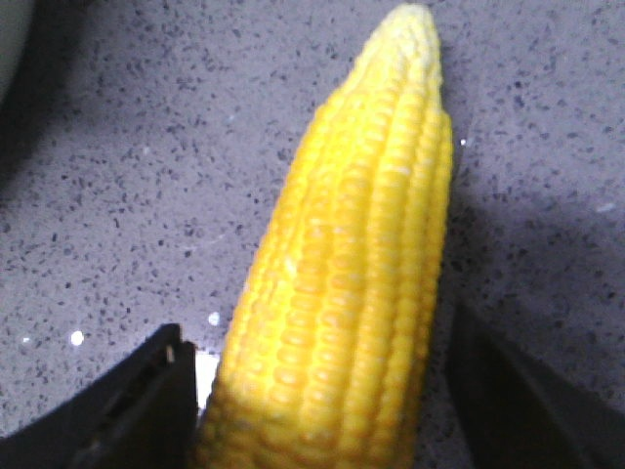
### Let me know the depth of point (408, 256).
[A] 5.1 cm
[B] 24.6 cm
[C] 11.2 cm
C

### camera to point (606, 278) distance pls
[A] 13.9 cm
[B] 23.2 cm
A

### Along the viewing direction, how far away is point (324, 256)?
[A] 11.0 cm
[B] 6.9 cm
A

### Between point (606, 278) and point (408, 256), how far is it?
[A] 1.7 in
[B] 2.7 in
B

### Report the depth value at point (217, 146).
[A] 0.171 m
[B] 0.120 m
A

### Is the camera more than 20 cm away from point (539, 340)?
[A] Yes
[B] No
B

